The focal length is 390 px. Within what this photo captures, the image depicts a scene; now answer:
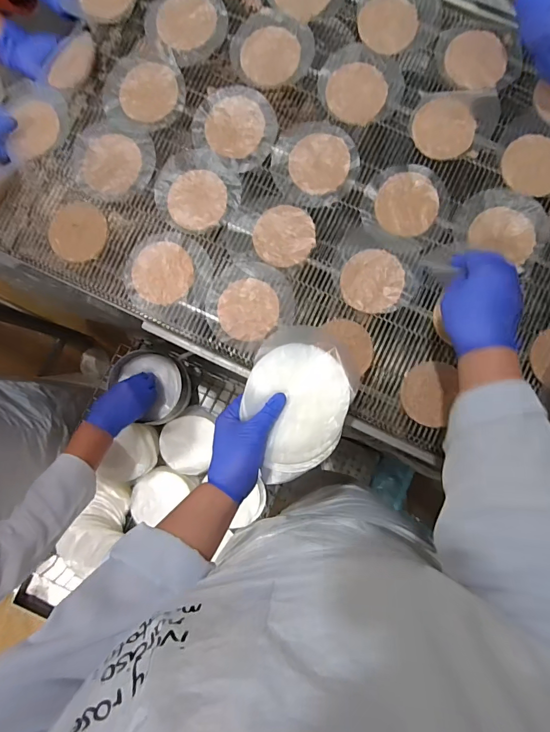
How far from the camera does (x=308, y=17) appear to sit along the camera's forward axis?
579 millimetres

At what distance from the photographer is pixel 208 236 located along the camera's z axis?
1.832 feet

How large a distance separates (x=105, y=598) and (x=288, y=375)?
279mm

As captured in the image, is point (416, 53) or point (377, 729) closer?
point (377, 729)

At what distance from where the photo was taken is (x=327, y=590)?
233mm

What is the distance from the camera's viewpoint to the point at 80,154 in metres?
0.584

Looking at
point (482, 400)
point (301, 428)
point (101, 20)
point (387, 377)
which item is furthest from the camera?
point (101, 20)

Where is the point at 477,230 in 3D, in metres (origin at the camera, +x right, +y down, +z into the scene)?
(0.282, -0.188, 0.547)

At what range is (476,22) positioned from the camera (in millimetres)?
579

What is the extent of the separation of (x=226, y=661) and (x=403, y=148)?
0.624 metres

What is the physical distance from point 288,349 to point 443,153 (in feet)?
1.200

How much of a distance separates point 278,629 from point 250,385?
11.27 inches

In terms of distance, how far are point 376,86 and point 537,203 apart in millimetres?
283

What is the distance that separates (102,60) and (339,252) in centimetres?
46.4

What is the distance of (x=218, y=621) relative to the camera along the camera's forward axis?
8.12 inches

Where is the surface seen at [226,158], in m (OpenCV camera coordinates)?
(-0.070, -0.298, 0.563)

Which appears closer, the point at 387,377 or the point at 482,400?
the point at 482,400

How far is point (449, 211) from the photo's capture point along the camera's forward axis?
553mm

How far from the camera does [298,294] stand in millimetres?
546

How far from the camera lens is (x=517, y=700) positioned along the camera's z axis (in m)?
0.167

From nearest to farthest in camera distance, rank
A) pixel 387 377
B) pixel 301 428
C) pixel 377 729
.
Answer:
1. pixel 377 729
2. pixel 301 428
3. pixel 387 377

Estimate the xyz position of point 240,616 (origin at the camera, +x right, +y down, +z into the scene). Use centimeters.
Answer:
(-1.8, 13.3, 20.8)

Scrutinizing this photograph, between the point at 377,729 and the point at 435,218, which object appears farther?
the point at 435,218
